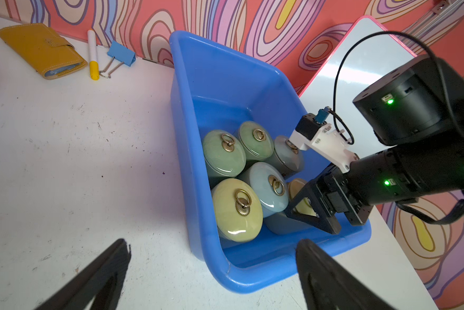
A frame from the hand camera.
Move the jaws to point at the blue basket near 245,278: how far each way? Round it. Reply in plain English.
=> Go 0.03 metres to the right and 0.08 metres down.
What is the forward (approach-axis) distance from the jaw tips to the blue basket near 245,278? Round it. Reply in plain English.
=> 0.03 metres from the fingertips.
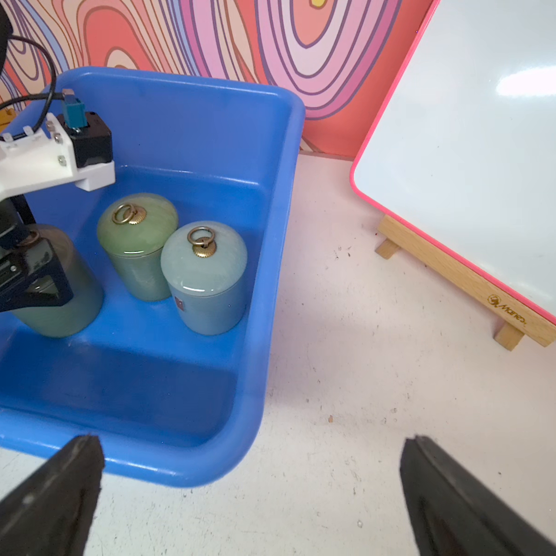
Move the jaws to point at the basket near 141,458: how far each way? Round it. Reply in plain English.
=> Go 0.07 metres to the left and 0.07 metres down.
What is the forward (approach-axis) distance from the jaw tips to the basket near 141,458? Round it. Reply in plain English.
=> 0.05 metres from the fingertips.
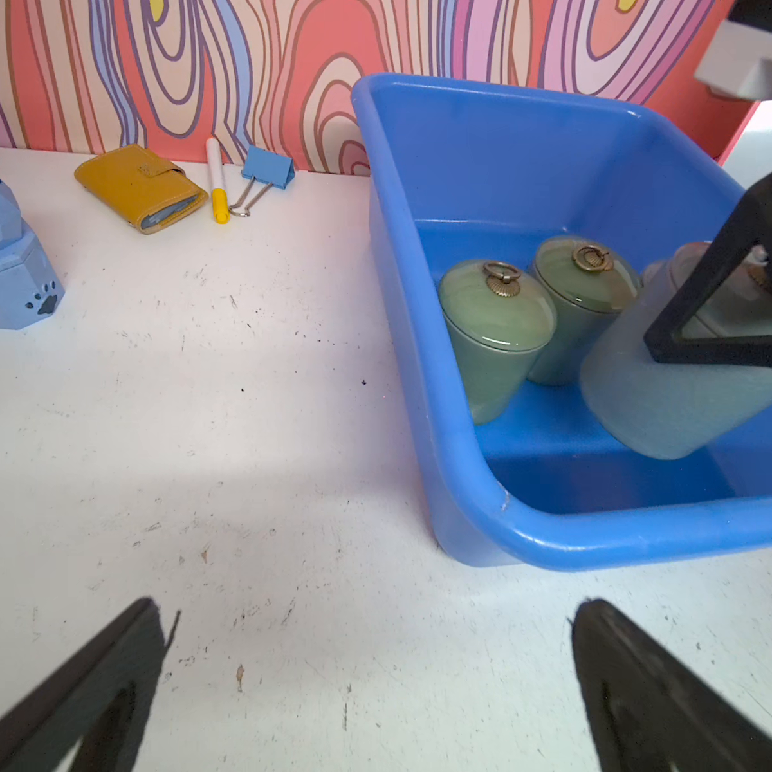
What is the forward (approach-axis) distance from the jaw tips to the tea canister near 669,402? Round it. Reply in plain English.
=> 0.13 metres from the fingertips.
